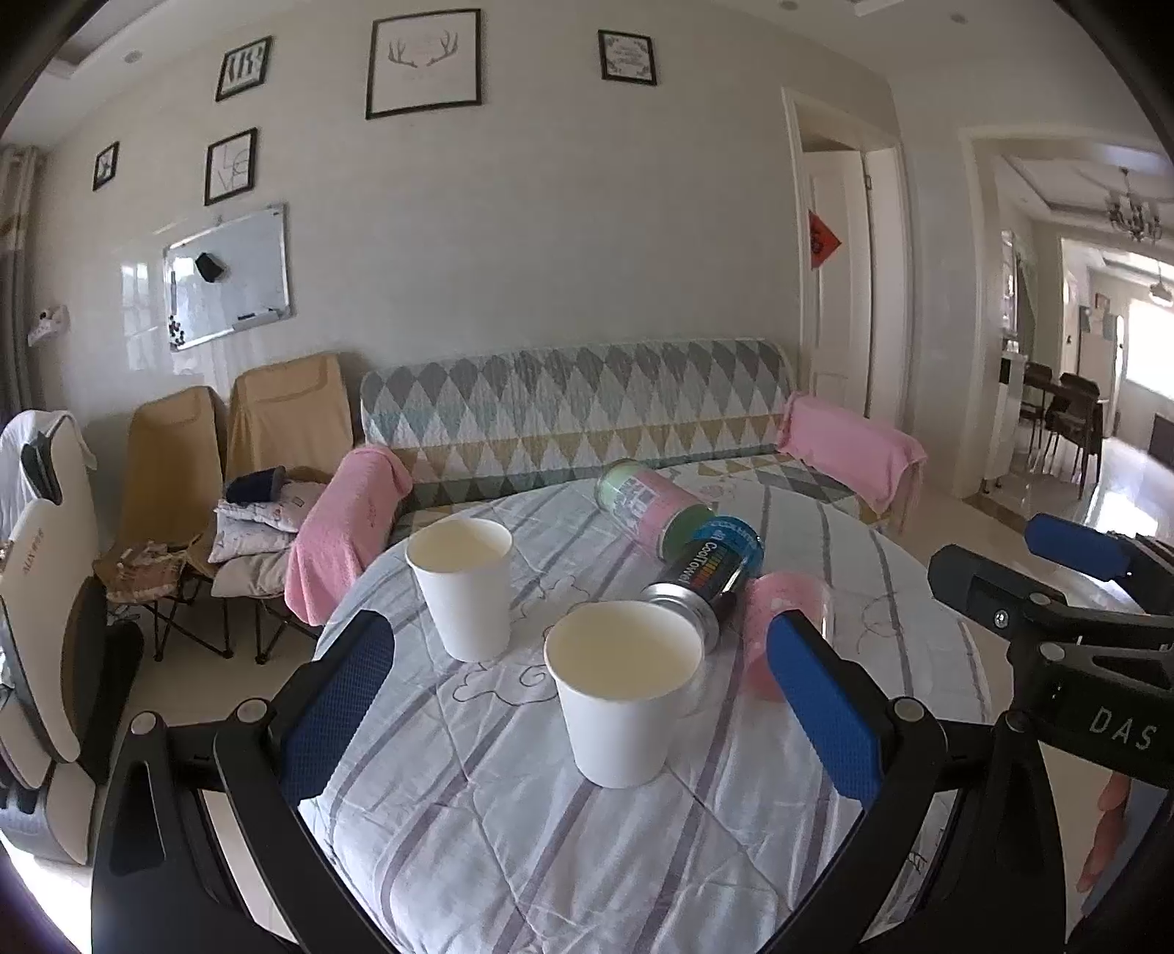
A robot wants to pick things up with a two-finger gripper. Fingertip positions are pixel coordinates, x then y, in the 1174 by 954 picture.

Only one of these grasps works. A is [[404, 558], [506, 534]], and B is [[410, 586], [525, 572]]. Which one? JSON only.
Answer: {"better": "B", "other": "slips"}

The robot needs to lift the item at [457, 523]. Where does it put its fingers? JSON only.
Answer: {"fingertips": [[405, 597], [529, 572]]}

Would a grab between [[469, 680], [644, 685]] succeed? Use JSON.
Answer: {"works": false, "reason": "finger_hits_object"}

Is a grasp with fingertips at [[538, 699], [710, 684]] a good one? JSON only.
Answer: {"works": true}

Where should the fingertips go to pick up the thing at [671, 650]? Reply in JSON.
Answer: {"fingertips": [[534, 688], [714, 686]]}

